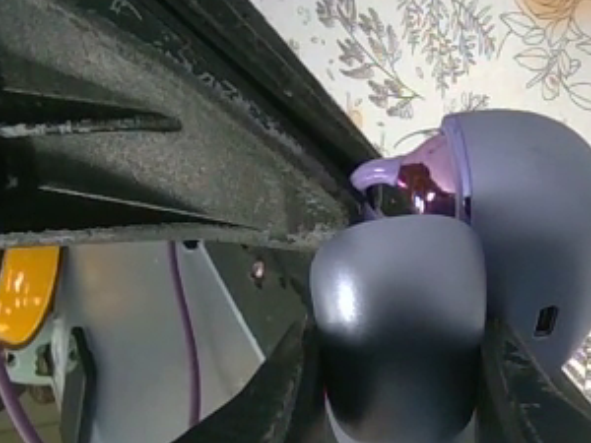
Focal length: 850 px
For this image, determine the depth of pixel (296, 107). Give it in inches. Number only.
6
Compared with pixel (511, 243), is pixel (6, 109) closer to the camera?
No
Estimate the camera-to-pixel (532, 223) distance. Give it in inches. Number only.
5
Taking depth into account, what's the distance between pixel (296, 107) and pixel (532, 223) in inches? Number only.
2
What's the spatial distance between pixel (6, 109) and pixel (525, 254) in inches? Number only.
4
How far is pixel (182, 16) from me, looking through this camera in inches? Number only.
6
